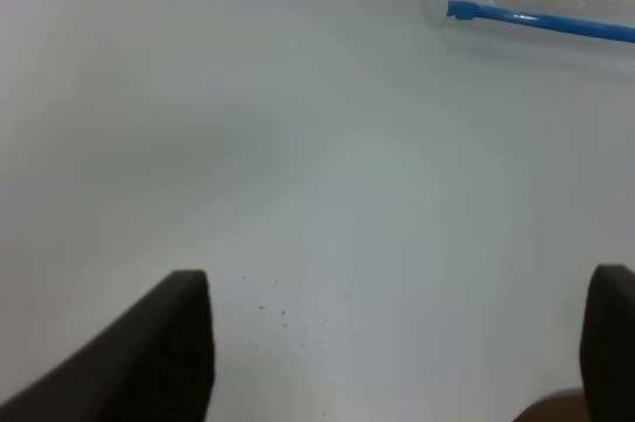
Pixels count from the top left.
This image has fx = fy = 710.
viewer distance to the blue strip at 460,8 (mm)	479
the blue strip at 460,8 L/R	right
